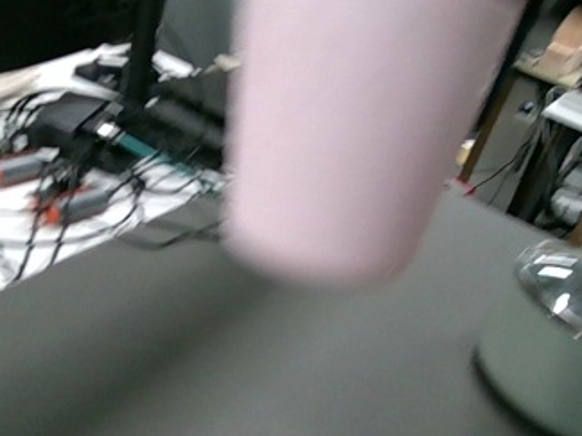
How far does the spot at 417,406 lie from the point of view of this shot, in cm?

75.1 centimetres.

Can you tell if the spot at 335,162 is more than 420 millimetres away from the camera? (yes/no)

No.

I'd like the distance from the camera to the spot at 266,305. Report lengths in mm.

841 millimetres.

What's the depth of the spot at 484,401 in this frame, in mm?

792 millimetres.

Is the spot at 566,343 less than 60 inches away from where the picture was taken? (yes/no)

Yes.

